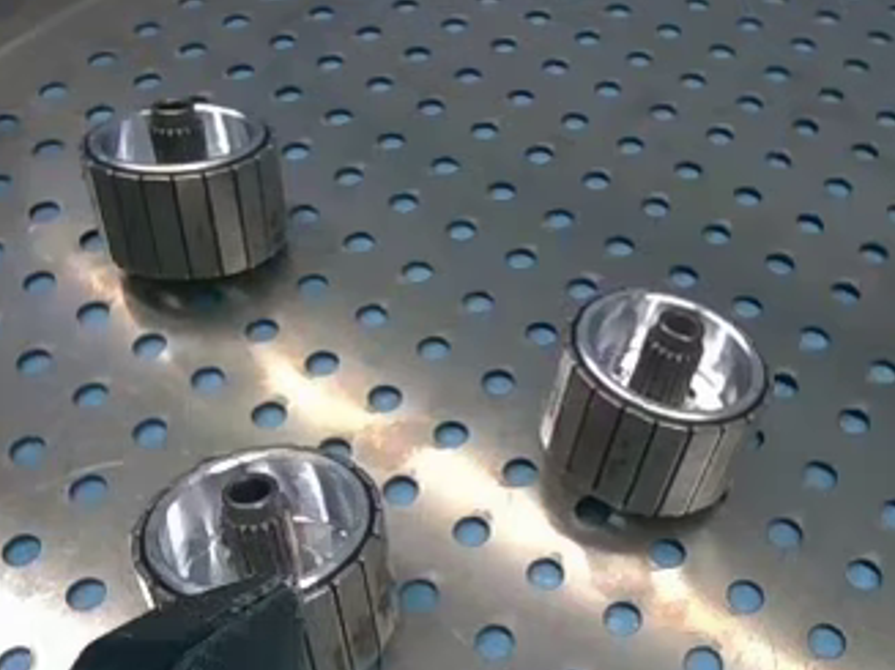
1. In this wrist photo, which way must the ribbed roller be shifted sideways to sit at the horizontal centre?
right
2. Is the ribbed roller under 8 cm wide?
yes
